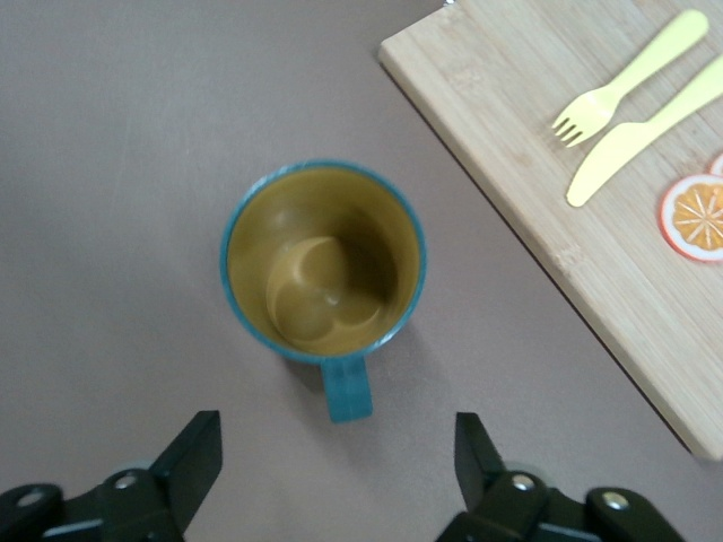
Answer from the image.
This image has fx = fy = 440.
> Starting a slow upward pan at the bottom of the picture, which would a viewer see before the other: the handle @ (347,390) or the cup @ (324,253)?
the handle
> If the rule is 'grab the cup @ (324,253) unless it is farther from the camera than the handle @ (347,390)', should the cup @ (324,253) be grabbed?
no
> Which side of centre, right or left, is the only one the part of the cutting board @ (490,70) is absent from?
left
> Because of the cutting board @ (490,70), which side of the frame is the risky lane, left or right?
right
